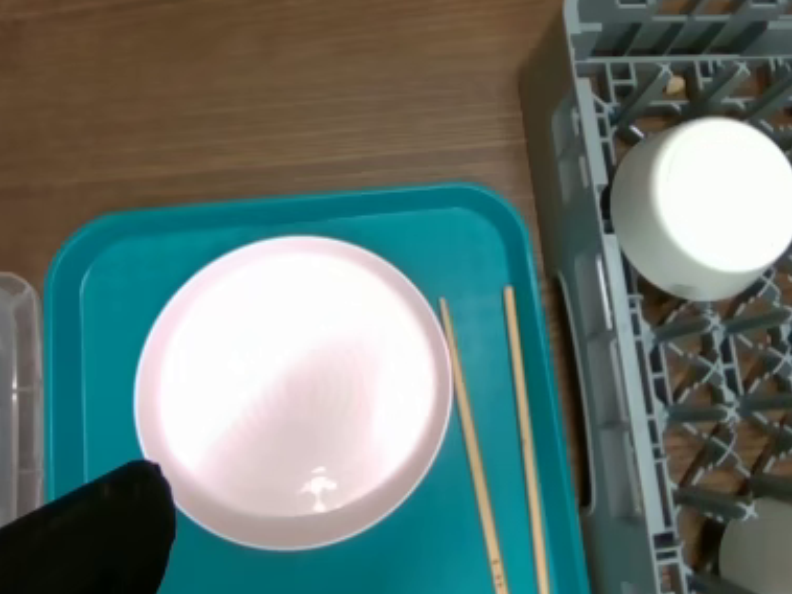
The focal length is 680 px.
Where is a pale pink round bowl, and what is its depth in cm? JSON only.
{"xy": [293, 392], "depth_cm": 42.6}
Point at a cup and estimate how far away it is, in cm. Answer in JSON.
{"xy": [707, 193], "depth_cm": 40.2}
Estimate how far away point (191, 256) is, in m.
0.435
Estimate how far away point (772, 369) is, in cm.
47.2
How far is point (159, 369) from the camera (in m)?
0.413
